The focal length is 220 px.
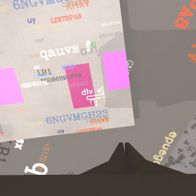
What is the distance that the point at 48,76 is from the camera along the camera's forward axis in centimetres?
16.7

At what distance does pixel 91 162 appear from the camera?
0.208 meters

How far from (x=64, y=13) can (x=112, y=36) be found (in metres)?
0.035

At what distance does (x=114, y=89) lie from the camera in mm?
168

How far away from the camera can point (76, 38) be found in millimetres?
154

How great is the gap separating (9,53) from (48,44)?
0.096 feet

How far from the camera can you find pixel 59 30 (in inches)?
6.01

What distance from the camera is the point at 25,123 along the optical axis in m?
0.184

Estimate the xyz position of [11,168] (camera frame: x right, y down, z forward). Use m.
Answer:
(-0.081, 0.066, 0.215)

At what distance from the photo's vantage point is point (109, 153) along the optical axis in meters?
0.203

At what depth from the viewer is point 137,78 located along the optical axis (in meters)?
0.173

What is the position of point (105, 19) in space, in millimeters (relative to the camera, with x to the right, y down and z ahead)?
(5, -52, 148)

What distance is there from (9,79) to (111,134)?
0.094 meters

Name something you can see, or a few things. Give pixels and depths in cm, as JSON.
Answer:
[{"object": "book", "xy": [35, 59], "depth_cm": 16.2}]
